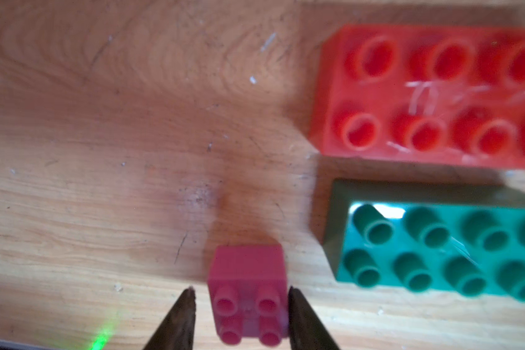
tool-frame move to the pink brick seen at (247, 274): Right 0.004 meters; up 0.019 meters; back 0.004 meters
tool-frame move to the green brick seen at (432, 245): Right 0.063 meters; up 0.040 meters; back 0.011 meters
